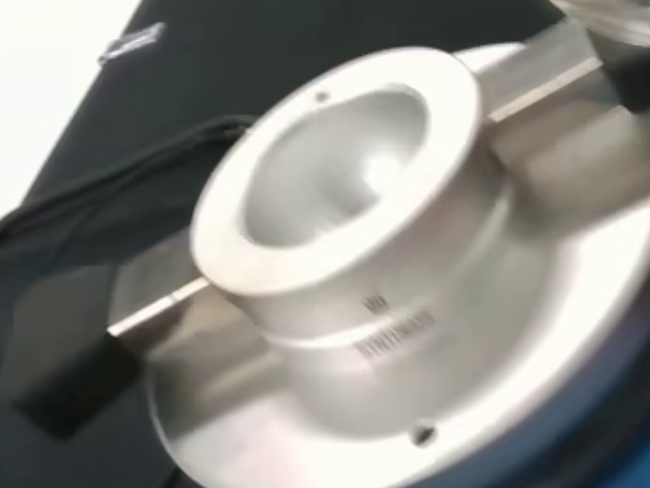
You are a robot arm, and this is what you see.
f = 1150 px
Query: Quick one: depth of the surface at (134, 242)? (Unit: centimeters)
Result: 55.7 centimeters
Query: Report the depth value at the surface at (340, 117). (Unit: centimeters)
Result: 28.3 centimeters
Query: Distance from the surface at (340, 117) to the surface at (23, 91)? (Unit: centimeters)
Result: 282.9 centimeters
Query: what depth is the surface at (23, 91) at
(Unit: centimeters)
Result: 298.8 centimeters
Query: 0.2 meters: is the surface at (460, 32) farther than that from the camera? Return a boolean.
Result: true
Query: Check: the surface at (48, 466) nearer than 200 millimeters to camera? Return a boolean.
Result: false
